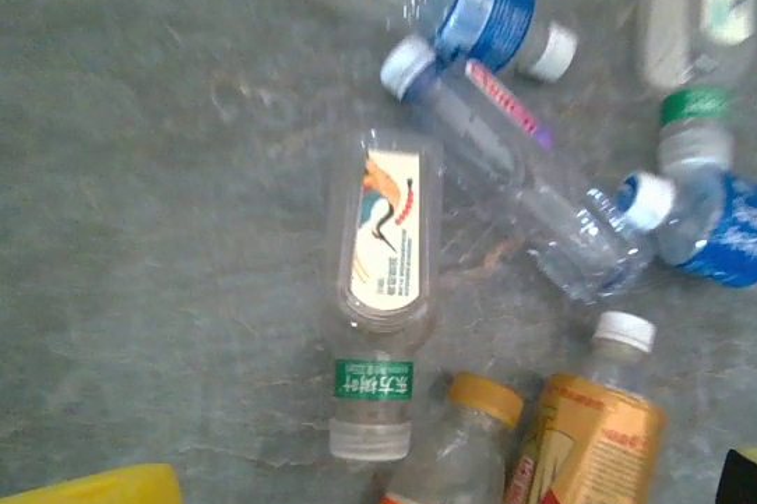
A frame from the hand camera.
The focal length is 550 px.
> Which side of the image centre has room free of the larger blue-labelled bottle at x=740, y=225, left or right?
Left.
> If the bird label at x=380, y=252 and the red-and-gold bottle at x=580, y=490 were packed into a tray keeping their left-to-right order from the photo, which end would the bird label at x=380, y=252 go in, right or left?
Left.
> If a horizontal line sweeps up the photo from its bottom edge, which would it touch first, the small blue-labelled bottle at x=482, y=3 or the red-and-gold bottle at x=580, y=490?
The red-and-gold bottle.
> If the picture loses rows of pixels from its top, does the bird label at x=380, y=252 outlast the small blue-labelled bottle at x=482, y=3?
Yes.
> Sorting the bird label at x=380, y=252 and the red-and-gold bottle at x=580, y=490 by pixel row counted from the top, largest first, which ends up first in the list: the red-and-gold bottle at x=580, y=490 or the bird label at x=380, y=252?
The red-and-gold bottle.
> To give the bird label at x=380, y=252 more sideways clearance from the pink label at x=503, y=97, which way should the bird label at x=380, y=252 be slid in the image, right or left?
Left.
